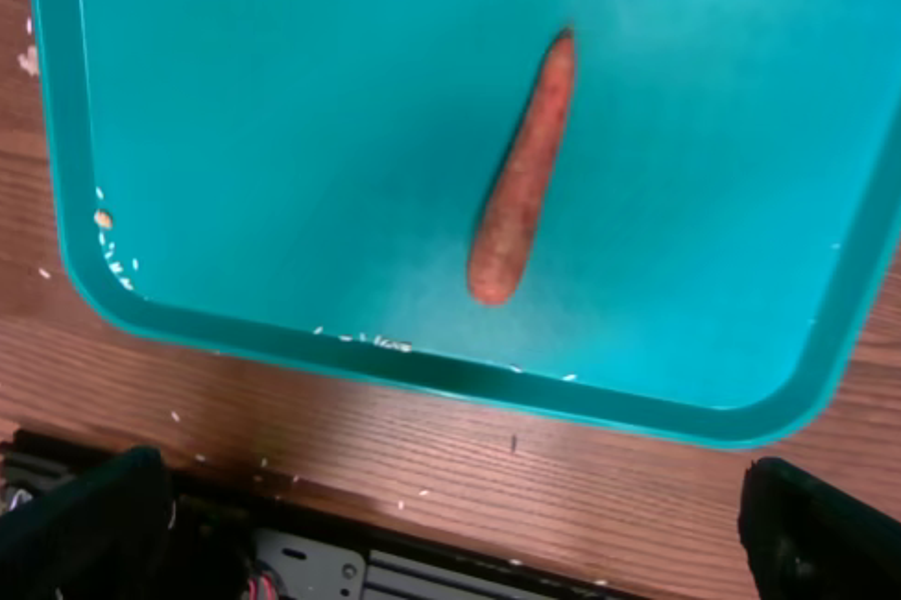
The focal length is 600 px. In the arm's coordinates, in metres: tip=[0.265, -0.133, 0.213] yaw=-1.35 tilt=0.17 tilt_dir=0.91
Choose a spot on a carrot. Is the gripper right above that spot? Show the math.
Carrot: pixel (503, 242)
Spot straight below the gripper: (503, 212)
Offset right in the picture ≈ 0.000 m
Offset up in the picture ≈ -0.013 m
Picture right, in the arm's axes = (cos(yaw), sin(yaw)) = (cos(-1.35), sin(-1.35)) = (0.219, -0.976)
Picture up, in the arm's axes = (-sin(yaw), cos(yaw)) = (0.976, 0.219)
Move = offset right × picture right + offset up × picture up = 0.000 × (0.219, -0.976) + (-0.013) × (0.976, 0.219) = (-0.013, -0.003) m
Target = tip + move = (0.265, -0.133) + (-0.013, -0.003) = (0.252, -0.136) m
Distance to move = √((-0.013)² + (-0.003)²) = 0.013 m
Lined up (within 0.02 m)? 0.013 < 0.02, so yes
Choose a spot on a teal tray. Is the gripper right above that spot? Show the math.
Teal tray: pixel (290, 74)
Spot straight below the gripper: (503, 212)
Offset right in the picture ≈ -0.105 m
Offset up in the picture ≈ 0.059 m
Picture right, in the arm's axes = (cos(yaw), sin(yaw)) = (cos(-1.35), sin(-1.35)) = (0.219, -0.976)
Picture up, in the arm's axes = (-sin(yaw), cos(yaw)) = (0.976, 0.219)
Move = offset right × picture right + offset up × picture up = -0.105 × (0.219, -0.976) + 0.059 × (0.976, 0.219) = (0.035, 0.115) m
Target = tip + move = (0.265, -0.133) + (0.035, 0.115) = (0.300, -0.018) m
Distance to move = √(0.035² + 0.115²) = 0.120 m
Lined up (within 0.02 m)? 0.120 ≥ 0.02, so no
